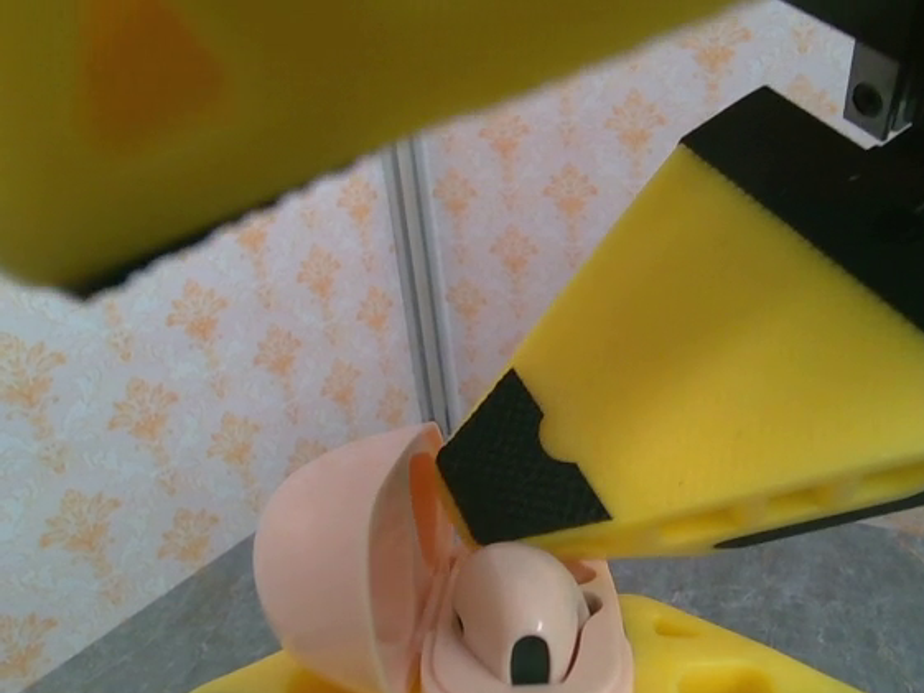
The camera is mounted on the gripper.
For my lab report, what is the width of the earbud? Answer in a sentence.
I'd say 0.5 inches.

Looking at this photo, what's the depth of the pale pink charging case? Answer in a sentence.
The camera is 2.1 inches from the pale pink charging case.

